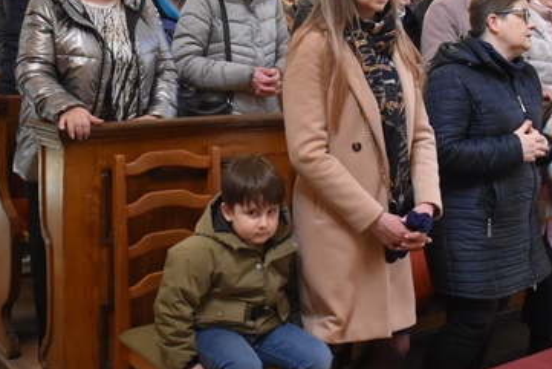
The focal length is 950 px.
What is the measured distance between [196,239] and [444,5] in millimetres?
1899

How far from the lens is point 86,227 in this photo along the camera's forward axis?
263 cm

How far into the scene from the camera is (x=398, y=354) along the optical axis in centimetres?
257

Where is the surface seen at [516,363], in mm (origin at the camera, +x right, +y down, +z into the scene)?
(628, 469, 2529)

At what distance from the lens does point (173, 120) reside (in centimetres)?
266

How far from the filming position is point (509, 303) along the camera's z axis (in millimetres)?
3830

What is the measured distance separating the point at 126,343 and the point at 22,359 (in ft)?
2.48

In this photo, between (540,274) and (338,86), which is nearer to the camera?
(338,86)

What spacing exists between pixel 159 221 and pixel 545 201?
153 cm

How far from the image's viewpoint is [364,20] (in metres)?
2.42

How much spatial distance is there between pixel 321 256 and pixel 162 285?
1.36 feet

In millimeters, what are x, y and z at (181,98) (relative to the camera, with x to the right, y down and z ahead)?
(-329, -297, 3272)

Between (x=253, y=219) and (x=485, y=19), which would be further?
(x=485, y=19)

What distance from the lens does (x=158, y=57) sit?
9.75ft

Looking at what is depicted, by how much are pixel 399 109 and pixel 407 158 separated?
0.45 ft

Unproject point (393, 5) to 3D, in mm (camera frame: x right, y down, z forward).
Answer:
(303, -462, 2471)

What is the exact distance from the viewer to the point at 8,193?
123 inches

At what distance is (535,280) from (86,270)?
4.41ft

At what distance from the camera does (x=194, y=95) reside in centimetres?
321

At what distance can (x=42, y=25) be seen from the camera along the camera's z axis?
8.92 feet
